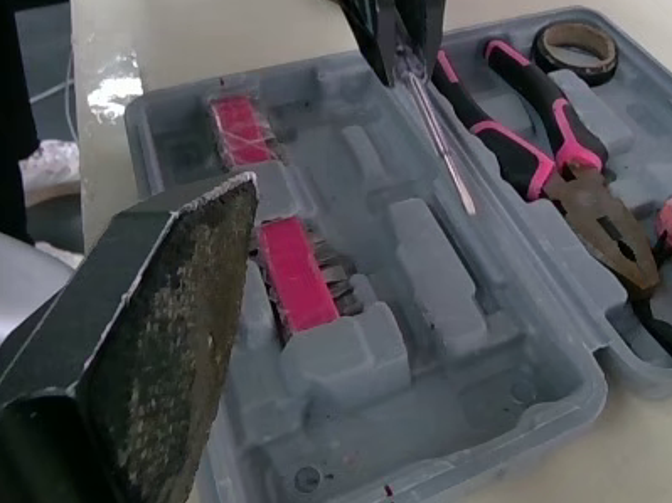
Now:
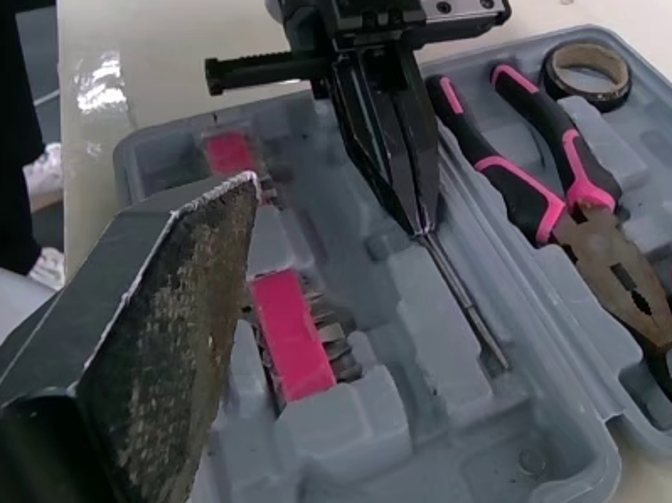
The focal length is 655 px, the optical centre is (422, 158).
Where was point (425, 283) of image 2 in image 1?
[423, 231]
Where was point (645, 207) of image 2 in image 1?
[631, 170]
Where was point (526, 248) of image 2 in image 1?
[518, 201]
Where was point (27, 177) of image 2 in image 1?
[22, 171]
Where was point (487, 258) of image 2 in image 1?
[482, 209]
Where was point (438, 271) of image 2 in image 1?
[436, 221]
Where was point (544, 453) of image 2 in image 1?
[535, 385]
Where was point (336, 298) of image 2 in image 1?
[337, 245]
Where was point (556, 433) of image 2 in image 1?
[546, 364]
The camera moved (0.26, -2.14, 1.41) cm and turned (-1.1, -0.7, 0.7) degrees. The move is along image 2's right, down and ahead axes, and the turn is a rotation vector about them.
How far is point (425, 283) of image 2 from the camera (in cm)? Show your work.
Same point in image 1: (423, 231)
Lens distortion: small
Corrected for the turn = (423, 231) rotated by (1.1, 0.7, -0.7) degrees = (432, 218)
Parallax in y = 218 − 283 = -65 px
Pixels from centre = 218 − 158 = 60 px
Depth = (focal length × move down − pixels from centre × move ahead) ÷ parallax = (655 × (-2.14) − 60 × 1.41) ÷ (-65) = (-1401.7 − 84.6) ÷ (-65) = -1486.3 ÷ (-65) = 22.9 cm
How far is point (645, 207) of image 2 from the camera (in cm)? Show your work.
Same point in image 1: (631, 170)
Lens distortion: small
Corrected for the turn = (631, 170) rotated by (1.1, 0.7, -0.7) degrees = (640, 155)
Parallax in y = 155 − 207 = -52 px
Pixels from centre = 155 − 158 = -3 px
Depth = (focal length × move down − pixels from centre × move ahead) ÷ parallax = (655 × (-2.14) − (-3) × 1.41) ÷ (-52) = (-1401.7 − (-4.23)) ÷ (-52) = -1397.47 ÷ (-52) = 26.9 cm
